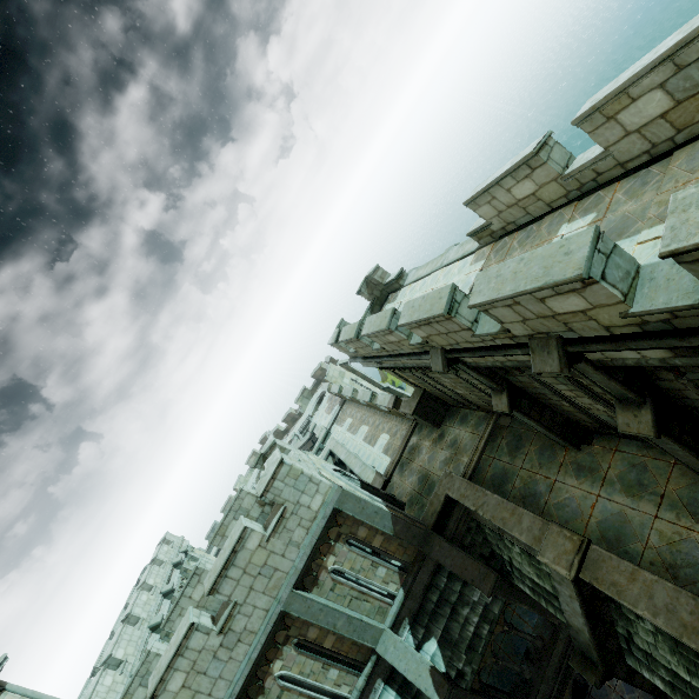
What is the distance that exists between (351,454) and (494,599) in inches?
481

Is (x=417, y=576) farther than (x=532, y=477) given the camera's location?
Yes

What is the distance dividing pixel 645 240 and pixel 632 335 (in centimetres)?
170

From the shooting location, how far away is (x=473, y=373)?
9513 mm

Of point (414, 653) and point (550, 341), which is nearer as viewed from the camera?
point (550, 341)

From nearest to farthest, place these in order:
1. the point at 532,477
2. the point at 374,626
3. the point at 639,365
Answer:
the point at 639,365 → the point at 532,477 → the point at 374,626

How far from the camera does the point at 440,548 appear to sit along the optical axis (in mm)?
12117

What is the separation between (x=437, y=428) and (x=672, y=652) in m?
10.1

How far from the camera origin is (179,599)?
13.5 m

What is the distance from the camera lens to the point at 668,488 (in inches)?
306

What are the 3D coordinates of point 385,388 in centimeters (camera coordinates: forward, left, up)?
(3906, -371, -409)

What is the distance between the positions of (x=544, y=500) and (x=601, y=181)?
792cm

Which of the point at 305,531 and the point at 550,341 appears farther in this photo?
the point at 305,531

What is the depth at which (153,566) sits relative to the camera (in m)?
26.4

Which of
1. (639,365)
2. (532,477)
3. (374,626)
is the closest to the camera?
(639,365)

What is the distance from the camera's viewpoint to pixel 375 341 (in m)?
11.9

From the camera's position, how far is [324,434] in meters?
30.7

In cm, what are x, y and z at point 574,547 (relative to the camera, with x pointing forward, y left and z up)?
(794, -474, -417)

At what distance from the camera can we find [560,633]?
12315mm

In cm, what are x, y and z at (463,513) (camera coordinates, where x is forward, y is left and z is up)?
(1280, -384, -556)

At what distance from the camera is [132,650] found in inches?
754

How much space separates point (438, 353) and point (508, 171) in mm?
4212

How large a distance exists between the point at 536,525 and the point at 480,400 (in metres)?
4.59
